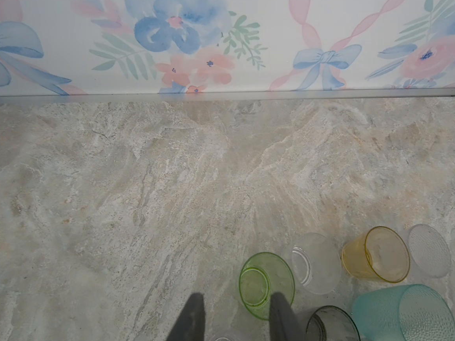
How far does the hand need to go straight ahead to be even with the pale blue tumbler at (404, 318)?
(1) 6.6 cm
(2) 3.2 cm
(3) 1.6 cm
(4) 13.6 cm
4

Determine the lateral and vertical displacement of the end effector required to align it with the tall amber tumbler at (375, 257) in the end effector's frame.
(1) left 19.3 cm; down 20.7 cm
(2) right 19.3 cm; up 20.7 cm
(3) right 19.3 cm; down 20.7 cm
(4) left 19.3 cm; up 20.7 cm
3

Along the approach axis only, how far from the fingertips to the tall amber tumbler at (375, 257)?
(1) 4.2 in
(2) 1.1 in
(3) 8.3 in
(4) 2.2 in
3

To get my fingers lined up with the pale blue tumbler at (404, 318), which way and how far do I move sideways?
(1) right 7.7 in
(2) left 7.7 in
1

